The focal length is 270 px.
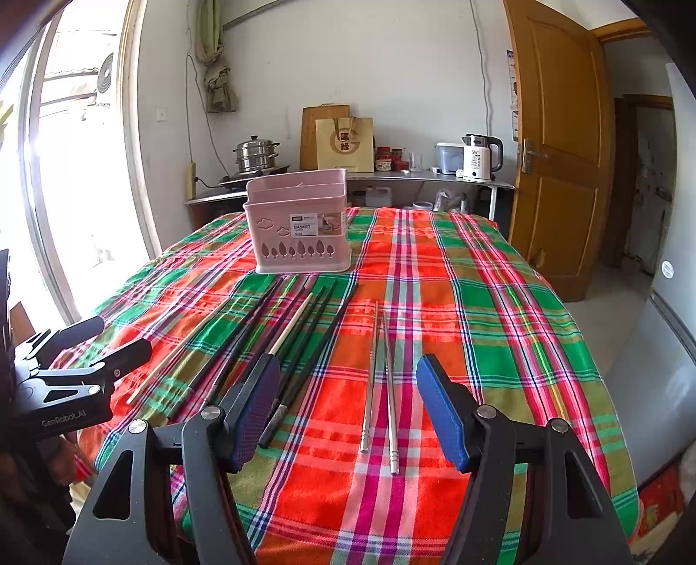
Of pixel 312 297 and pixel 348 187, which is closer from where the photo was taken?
pixel 312 297

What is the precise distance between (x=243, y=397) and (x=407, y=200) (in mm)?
1717

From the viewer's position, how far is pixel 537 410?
16.2cm

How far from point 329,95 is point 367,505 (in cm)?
187.7

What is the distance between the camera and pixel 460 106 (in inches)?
49.69

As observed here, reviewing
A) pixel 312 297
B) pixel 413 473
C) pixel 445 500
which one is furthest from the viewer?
pixel 312 297

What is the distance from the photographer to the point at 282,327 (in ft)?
0.93

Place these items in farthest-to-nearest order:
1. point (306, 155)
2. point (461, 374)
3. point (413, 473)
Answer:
1. point (306, 155)
2. point (461, 374)
3. point (413, 473)

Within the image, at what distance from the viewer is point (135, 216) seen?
3.629 feet

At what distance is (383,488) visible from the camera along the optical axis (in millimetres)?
135

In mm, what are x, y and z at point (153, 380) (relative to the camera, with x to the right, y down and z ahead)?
(-198, 91, 212)

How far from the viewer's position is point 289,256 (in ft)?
1.27

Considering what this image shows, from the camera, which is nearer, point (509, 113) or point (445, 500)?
point (445, 500)

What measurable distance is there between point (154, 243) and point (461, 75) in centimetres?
212.6

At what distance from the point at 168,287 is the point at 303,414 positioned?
1.108ft

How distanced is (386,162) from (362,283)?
1313mm

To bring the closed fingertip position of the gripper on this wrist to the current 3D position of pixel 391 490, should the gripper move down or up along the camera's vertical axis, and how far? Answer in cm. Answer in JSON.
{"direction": "down", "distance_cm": 8.8}

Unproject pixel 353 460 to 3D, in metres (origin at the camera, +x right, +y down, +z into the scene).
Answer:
(0.005, 0.114, 0.155)

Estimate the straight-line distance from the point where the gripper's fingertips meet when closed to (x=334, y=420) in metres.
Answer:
0.08

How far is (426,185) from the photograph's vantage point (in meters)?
1.55

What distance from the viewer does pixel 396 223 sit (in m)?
0.58

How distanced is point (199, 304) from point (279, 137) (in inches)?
64.78

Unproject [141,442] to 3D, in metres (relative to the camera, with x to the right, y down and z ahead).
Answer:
(-0.059, 0.044, 0.051)

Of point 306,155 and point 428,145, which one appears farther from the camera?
point 306,155

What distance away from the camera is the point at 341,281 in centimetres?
36.2

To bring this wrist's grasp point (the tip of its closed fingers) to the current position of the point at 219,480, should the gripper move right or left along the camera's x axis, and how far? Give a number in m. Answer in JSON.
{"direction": "left", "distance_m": 0.031}

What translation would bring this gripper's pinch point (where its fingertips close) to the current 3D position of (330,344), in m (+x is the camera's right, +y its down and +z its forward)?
(-0.016, 0.015, 0.130)
